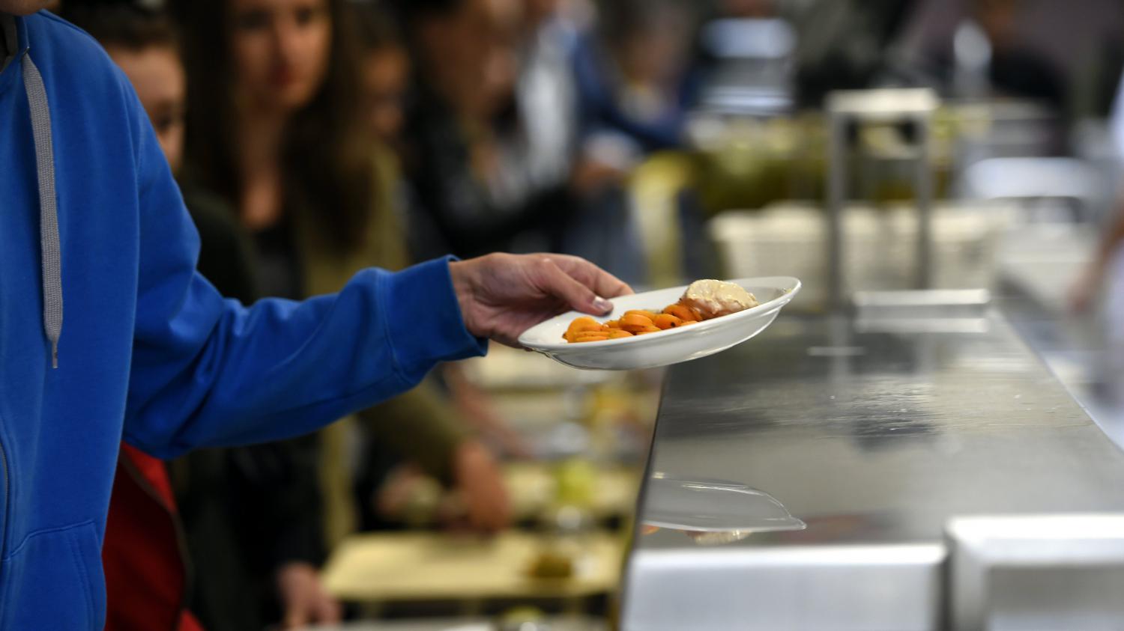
max dimension of the grey drawstring cord:
0.9 ft
the orange vegetable portion located at (632, 323) depth (from camera):
5.2 ft
est. distance the orange vegetable portion located at (632, 323) to the grey drawstring cord located at (45, 206):
1.7 ft
the white ceramic plate real-world length:
0.7 ft
